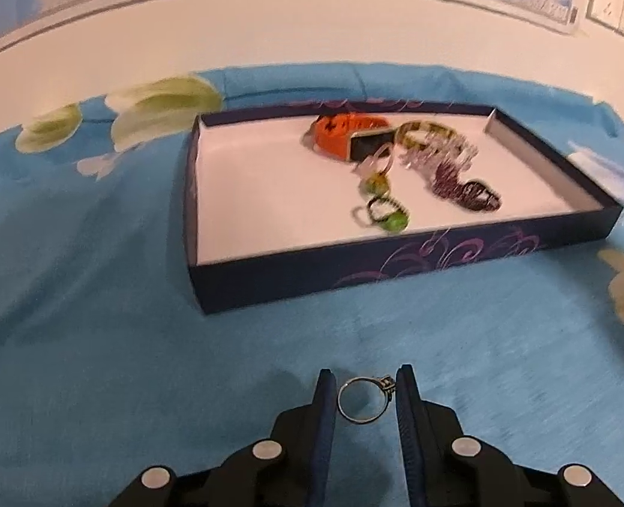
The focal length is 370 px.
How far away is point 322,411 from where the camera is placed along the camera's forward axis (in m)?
0.10

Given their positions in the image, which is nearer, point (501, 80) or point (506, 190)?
point (506, 190)

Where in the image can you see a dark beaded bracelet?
[465,191]

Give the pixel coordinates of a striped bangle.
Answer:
(414, 127)

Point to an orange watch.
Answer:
(342, 131)

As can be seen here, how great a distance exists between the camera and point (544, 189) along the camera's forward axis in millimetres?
269

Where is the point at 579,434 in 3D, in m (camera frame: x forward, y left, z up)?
(0.116, -0.116, -0.079)

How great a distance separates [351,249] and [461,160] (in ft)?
0.58

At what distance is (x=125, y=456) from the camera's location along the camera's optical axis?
11.5 cm

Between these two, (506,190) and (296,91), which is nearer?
(506,190)

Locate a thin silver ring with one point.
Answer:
(363,399)

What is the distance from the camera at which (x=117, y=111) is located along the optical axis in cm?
32.3

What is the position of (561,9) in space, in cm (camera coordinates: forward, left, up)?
(35.0, -33.5, 36.5)

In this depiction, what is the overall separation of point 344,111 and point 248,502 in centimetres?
30.6

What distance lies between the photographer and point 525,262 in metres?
0.20

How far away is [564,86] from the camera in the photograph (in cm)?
43.9

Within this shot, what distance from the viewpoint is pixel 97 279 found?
18.3 centimetres

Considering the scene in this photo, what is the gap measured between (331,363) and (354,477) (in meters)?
0.05

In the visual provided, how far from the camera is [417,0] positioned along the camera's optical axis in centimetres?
33.6

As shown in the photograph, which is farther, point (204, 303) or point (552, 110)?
point (552, 110)

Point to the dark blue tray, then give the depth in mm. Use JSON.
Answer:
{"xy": [360, 272], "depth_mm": 176}

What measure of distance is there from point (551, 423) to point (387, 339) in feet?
0.28
